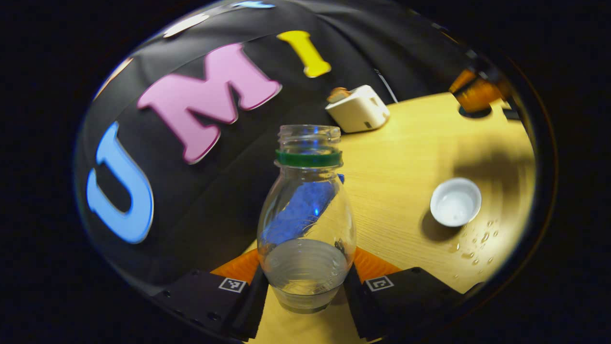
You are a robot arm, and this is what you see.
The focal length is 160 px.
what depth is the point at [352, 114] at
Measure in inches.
18.1 inches
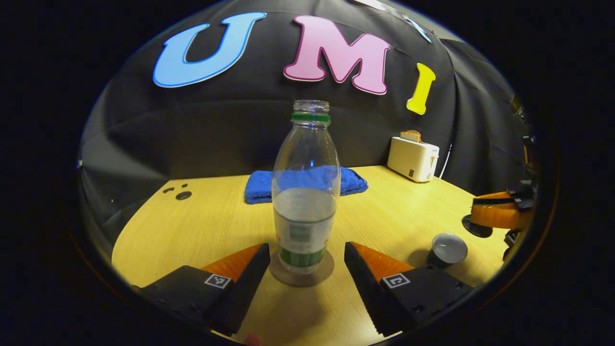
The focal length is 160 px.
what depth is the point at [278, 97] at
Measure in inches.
13.6 inches
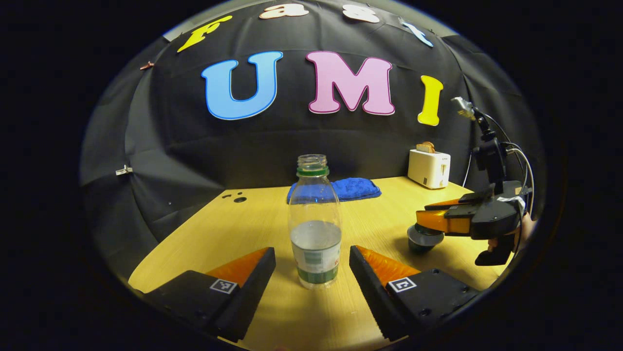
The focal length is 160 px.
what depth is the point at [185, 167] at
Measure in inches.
19.5 inches
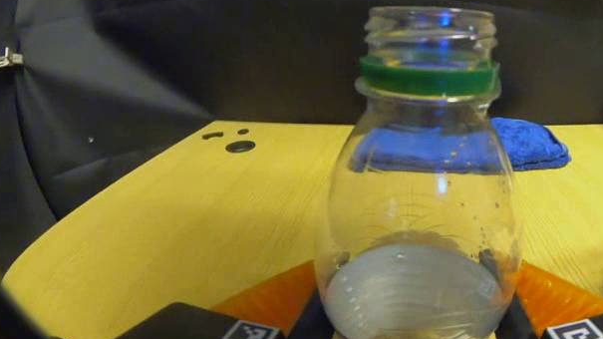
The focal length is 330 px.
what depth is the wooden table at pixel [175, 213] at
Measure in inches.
14.0 inches
